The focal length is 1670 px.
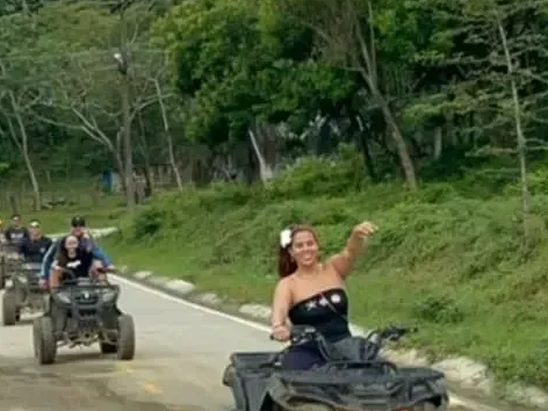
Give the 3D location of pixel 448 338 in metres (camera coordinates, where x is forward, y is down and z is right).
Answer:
(20.40, 1.63, 2.14)

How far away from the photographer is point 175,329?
26.7 m

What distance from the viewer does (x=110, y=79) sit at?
78.4 metres

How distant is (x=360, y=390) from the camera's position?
9.68m

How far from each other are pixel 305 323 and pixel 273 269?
2735 centimetres

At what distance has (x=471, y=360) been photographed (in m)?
18.8

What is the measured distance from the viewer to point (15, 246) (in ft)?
113

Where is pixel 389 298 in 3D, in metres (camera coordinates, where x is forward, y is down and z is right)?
(26.62, 1.49, 1.84)

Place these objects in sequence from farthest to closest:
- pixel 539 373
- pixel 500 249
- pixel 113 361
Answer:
pixel 500 249
pixel 113 361
pixel 539 373

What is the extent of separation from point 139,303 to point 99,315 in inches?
471

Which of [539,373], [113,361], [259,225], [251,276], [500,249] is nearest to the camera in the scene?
[539,373]

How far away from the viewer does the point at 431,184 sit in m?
45.6

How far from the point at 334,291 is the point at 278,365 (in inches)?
25.0

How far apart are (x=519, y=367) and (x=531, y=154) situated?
2815cm

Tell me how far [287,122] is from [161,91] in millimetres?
24708

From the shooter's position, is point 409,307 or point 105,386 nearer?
point 105,386

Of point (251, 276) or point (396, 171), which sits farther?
point (396, 171)

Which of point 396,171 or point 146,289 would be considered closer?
point 146,289

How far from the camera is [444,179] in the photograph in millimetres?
46835

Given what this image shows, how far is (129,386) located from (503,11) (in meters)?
17.2

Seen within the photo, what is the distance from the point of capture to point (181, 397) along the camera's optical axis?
17.5 meters

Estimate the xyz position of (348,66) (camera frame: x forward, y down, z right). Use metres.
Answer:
(46.23, -3.83, 2.07)

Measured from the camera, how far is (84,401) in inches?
687
